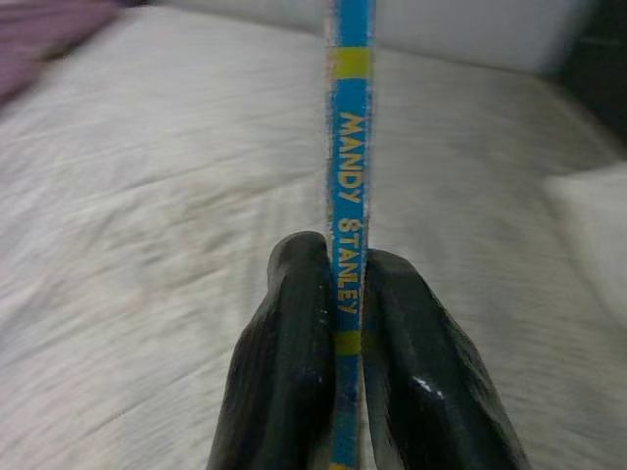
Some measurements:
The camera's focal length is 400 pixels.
* **point column 20, row 374 observed depth:** 35 centimeters
* **d(point column 476, row 128, point column 213, row 259):** 70 centimeters
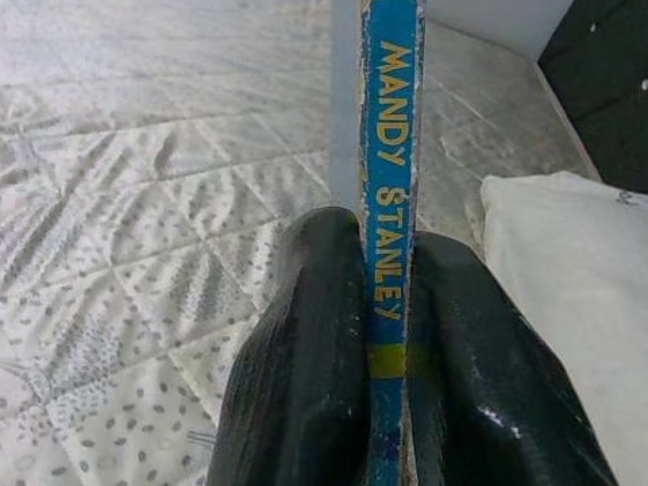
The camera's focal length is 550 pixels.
* **point column 583, row 159 observed depth:** 103 centimeters
* **d(point column 189, row 170, point column 415, row 68):** 59 centimeters
